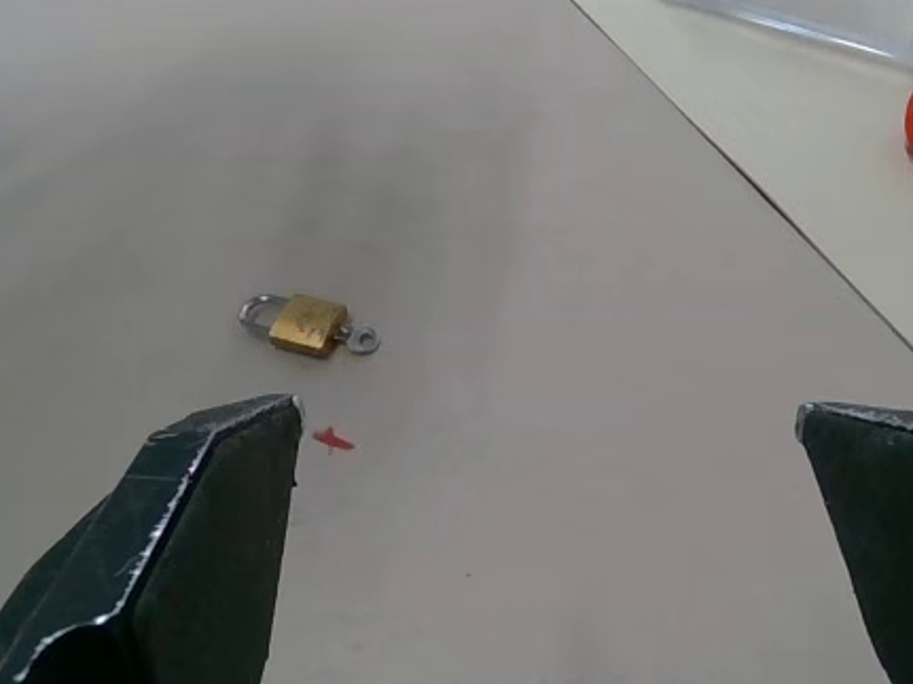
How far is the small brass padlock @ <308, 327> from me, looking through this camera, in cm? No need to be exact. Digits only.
31
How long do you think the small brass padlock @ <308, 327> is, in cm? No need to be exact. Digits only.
6
